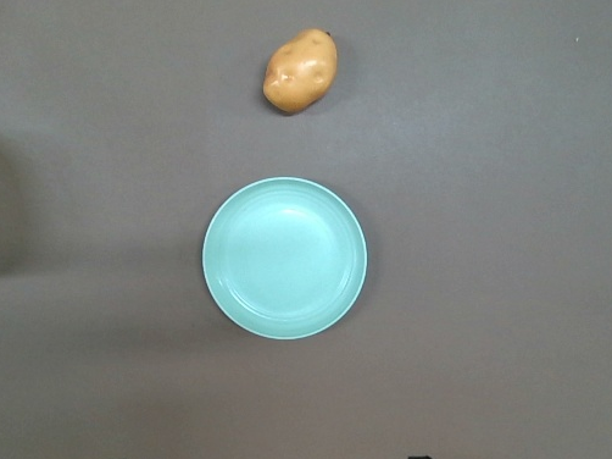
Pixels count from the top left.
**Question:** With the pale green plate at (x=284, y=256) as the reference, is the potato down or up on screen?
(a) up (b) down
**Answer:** (a)

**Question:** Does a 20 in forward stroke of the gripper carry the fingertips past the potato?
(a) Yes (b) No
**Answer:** (a)

